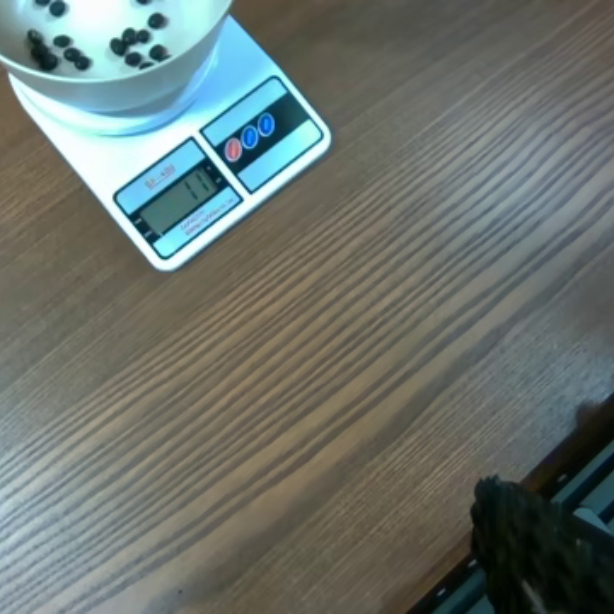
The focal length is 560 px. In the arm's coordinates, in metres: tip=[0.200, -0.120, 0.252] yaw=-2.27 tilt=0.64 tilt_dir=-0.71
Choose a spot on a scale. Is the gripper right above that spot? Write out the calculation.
Scale: pixel (195, 190)
Spot straight below the gripper: (224, 436)
Offset right in the image ≈ -0.020 m
Offset up in the image ≈ 0.158 m
Image right, in the arm's axes = (cos(yaw), sin(yaw)) = (cos(-2.27), sin(-2.27)) = (-0.644, -0.765)
Image up, in the arm's axes = (-sin(yaw), cos(yaw)) = (0.765, -0.644)
Move = offset right * image right + offset up * image up = -0.020 * (-0.644, -0.765) + 0.158 * (0.765, -0.644) = (0.134, -0.086) m
Goal = tip + move = (0.200, -0.120) + (0.134, -0.086) = (0.334, -0.206) m
Length of the move = sqrt(0.134^2 + (-0.086)^2) = 0.159 m
Lined up (within 0.02 m)? 0.159 >= 0.02, so no
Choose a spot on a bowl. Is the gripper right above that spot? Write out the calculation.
Bowl: pixel (110, 86)
Spot straight below the gripper: (224, 436)
Offset right in the image ≈ -0.060 m
Offset up in the image ≈ 0.182 m
Image right, in the arm's axes = (cos(yaw), sin(yaw)) = (cos(-2.27), sin(-2.27)) = (-0.644, -0.765)
Image up, in the arm's axes = (-sin(yaw), cos(yaw)) = (0.765, -0.644)
Move = offset right * image right + offset up * image up = -0.060 * (-0.644, -0.765) + 0.182 * (0.765, -0.644) = (0.178, -0.071) m
Goal = tip + move = (0.200, -0.120) + (0.178, -0.071) = (0.378, -0.191) m
Length of the move = sqrt(0.178^2 + (-0.071)^2) = 0.192 m
Lined up (within 0.02 m)? 0.192 >= 0.02, so no
